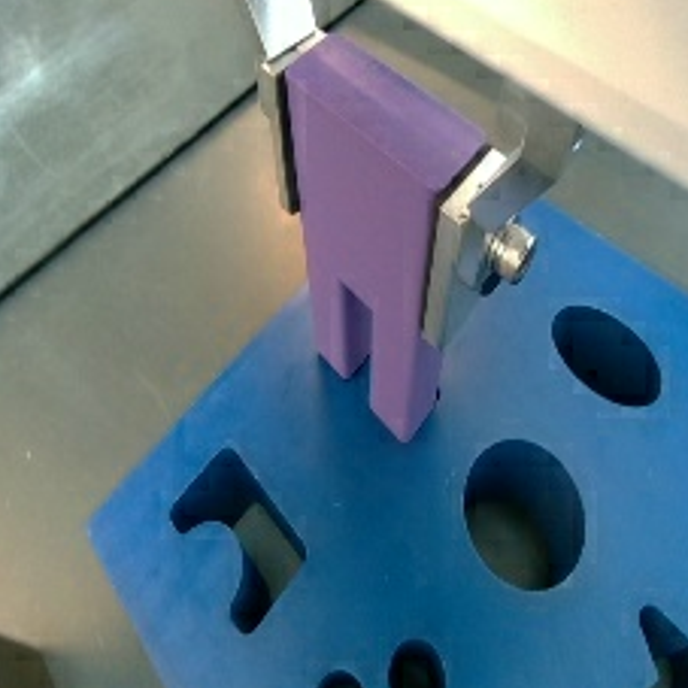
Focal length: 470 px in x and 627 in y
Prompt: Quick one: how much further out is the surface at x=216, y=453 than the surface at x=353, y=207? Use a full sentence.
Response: Measured from the camera, the surface at x=216, y=453 sits behind the surface at x=353, y=207 by 62 mm.

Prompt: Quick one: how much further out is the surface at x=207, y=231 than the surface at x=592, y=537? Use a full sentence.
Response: Measured from the camera, the surface at x=207, y=231 sits behind the surface at x=592, y=537 by 150 mm.

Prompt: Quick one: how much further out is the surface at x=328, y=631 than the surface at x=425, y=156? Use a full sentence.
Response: Measured from the camera, the surface at x=328, y=631 sits behind the surface at x=425, y=156 by 52 mm.

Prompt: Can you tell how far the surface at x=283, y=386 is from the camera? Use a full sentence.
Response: The image puts the surface at x=283, y=386 at a depth of 203 mm.

